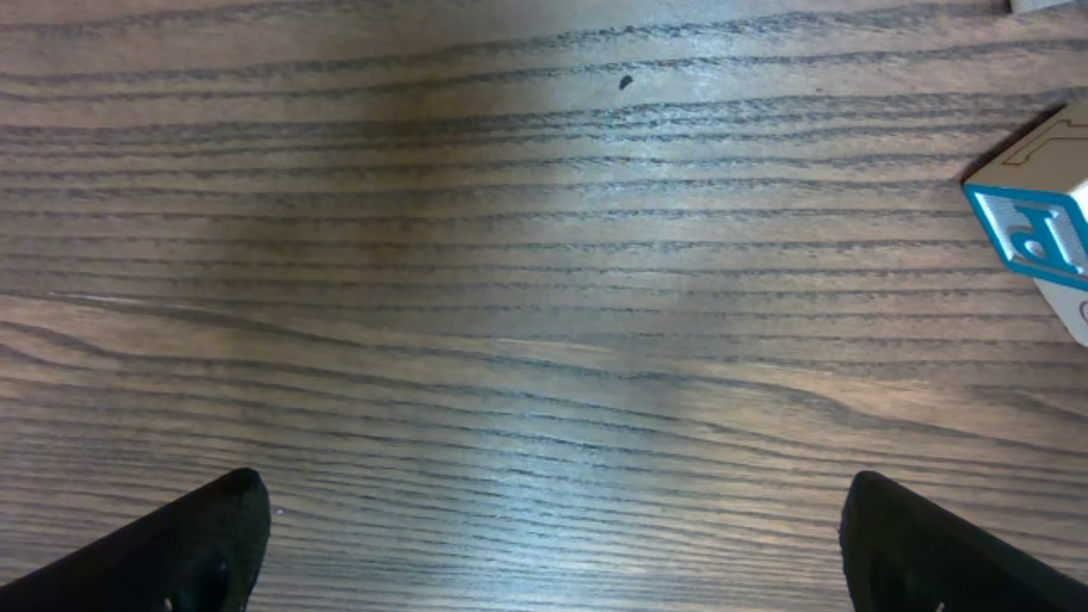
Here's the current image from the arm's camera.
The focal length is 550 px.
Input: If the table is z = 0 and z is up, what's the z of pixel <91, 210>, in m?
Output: About 0.000 meters
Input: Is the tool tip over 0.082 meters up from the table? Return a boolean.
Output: False
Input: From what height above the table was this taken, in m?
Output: About 0.135 meters
